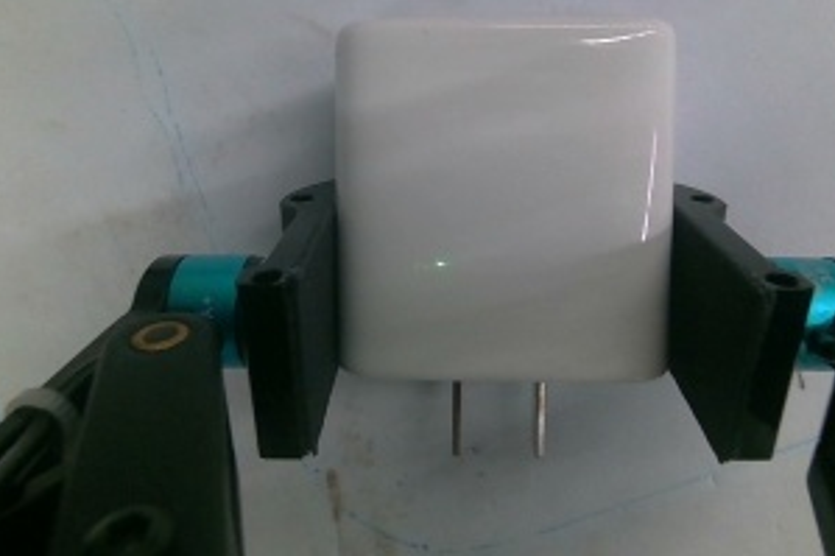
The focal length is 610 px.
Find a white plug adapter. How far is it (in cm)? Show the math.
Pixel: (504, 115)
Edges: (339, 199), (671, 199)
Span in pixels = 671 - 339 = 332 px
Real span ≈ 4.3 cm
Depth = focal length · real span / span in pixels = 610 · 4.3 / 332 = 7.9 cm
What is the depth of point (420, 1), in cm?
10.6
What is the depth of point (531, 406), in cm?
10.9
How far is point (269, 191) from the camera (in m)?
0.11
